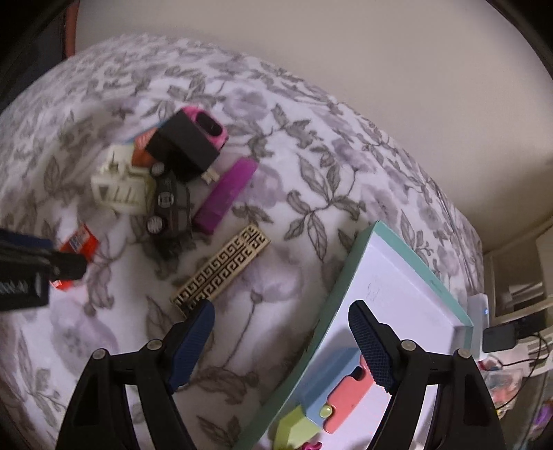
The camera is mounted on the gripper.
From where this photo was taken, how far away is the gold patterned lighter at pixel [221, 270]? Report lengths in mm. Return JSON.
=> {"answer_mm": 133}
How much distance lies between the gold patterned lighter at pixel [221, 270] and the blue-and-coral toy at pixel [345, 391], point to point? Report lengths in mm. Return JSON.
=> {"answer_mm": 121}
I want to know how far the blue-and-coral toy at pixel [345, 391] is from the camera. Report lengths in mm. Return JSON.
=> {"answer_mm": 118}
